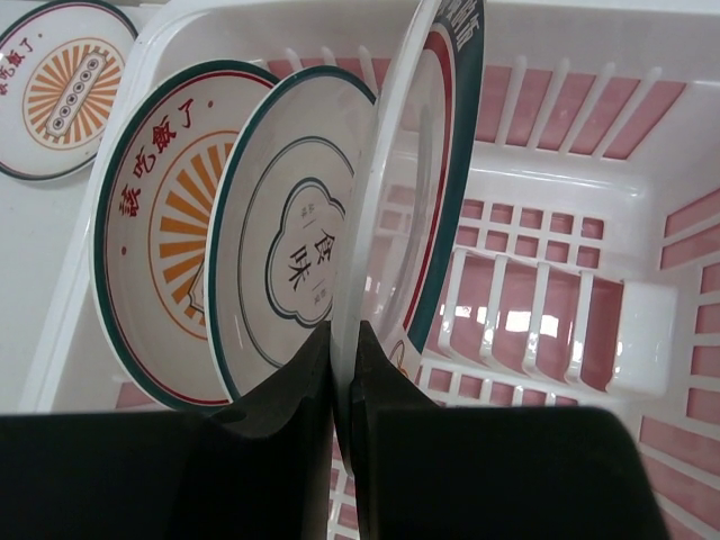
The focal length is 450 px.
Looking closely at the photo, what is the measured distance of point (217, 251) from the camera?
15.4 centimetres

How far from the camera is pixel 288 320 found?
21.2 centimetres

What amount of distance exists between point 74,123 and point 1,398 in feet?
0.81

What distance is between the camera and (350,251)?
0.330 feet

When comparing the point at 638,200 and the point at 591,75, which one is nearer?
the point at 591,75

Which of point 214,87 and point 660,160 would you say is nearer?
point 214,87

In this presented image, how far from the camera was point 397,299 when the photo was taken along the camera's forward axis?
0.655 ft

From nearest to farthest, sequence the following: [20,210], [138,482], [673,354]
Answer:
1. [138,482]
2. [673,354]
3. [20,210]

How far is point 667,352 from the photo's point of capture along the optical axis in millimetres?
228

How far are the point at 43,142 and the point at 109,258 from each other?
1.063 ft

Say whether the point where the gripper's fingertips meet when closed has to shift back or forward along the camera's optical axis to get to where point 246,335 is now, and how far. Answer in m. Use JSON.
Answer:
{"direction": "forward", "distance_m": 0.033}

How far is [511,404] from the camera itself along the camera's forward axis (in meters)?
0.28

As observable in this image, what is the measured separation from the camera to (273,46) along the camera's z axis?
0.769ft

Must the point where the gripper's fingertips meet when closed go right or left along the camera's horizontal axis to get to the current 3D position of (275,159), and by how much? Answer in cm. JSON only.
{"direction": "left", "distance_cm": 3.1}

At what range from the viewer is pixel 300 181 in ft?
0.68

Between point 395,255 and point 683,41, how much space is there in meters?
0.15

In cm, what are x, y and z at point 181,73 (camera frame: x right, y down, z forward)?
(-7.5, -8.3, 18.3)

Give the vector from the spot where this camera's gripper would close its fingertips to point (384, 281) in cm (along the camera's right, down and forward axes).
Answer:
(1.4, -1.6, 3.5)

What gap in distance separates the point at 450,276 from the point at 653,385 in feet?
0.42

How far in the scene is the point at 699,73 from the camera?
19.7 cm

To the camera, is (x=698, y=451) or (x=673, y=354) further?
(x=673, y=354)

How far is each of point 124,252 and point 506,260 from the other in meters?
0.23

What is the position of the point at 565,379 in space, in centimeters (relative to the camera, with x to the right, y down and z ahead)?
(12.5, 6.5, 27.2)

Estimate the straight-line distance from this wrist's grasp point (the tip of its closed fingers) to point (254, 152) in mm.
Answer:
76

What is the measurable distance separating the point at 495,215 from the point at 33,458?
30.1 centimetres

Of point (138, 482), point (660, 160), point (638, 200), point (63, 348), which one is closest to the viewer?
point (138, 482)

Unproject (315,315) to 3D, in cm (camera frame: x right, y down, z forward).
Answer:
(-2.4, 2.2, 23.3)
